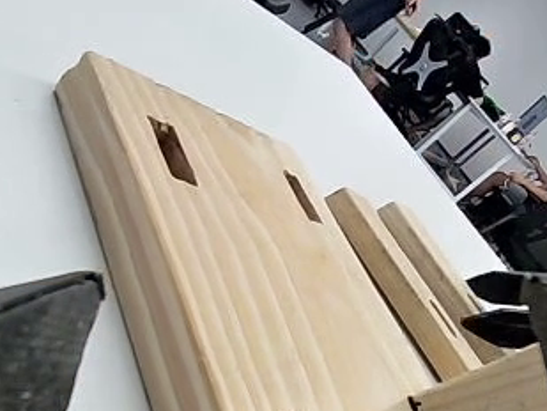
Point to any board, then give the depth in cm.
(246, 305), 19.0 centimeters
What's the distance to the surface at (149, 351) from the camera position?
The surface at (149, 351) sits about 16.8 centimeters away.
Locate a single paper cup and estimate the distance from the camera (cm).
I don't see any single paper cup in this image.
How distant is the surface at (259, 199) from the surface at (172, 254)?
About 8.2 centimeters, straight-line.
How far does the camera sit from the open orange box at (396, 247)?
I can't tell, because I don't see any open orange box.
